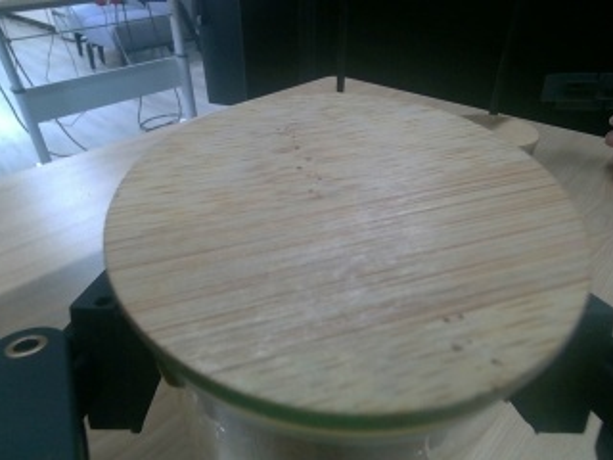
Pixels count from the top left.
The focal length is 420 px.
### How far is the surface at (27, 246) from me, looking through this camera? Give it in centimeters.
34.9 cm

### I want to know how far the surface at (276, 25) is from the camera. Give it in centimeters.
157.8 cm

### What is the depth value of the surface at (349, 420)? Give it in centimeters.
5.0 cm

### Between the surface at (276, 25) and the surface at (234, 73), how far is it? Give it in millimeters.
403 mm

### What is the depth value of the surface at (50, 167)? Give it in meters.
0.477 m

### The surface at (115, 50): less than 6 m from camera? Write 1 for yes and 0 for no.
1

